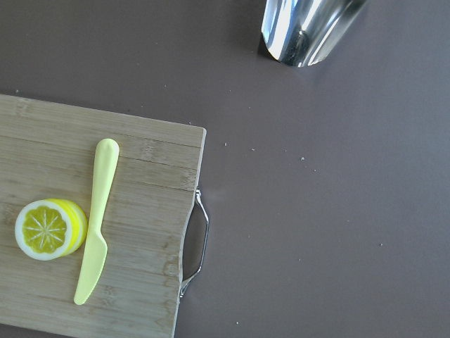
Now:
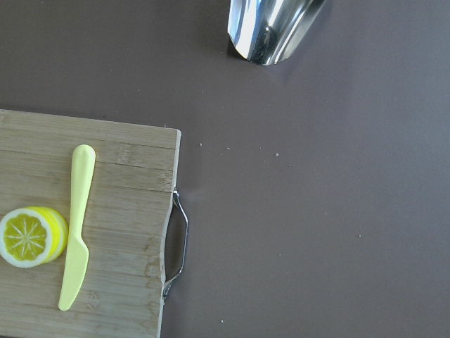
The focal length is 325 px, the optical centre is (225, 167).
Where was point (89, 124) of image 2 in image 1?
[114, 118]
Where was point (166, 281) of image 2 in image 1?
[184, 280]
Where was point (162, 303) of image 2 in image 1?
[178, 302]
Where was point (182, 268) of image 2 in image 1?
[200, 268]
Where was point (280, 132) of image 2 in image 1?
[306, 136]
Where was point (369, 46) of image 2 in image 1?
[402, 54]
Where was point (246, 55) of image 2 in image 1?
[277, 57]
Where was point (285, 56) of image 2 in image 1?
[317, 60]
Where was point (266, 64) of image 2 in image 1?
[298, 66]
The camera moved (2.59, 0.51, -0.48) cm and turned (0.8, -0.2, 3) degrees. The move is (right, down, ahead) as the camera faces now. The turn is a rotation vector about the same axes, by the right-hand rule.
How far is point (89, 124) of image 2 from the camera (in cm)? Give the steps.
In image 1: (114, 118)
Lens distortion: small
Corrected for the turn = (114, 118) rotated by (-0.8, 0.2, -3) degrees = (113, 129)
Disparity in x = 113 − 89 = 24 px
Pixels from centre = 113 − 225 = -112 px
Depth = (focal length × move right − pixels from centre × move ahead) ÷ disparity = (325 × 2.59 − (-112) × (-0.48)) ÷ 24 = (841.75 − 53.76) ÷ 24 = 787.99 ÷ 24 = 32.8 cm
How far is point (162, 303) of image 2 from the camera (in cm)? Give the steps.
In image 1: (178, 302)
Lens distortion: small
Corrected for the turn = (178, 302) rotated by (-0.8, 0.2, -3) degrees = (186, 310)
Disparity in x = 186 − 162 = 24 px
Pixels from centre = 186 − 225 = -39 px
Depth = (focal length × move right − pixels from centre × move ahead) ÷ disparity = (325 × 2.59 − (-39) × (-0.48)) ÷ 24 = (841.75 − 18.72) ÷ 24 = 823.03 ÷ 24 = 34.3 cm
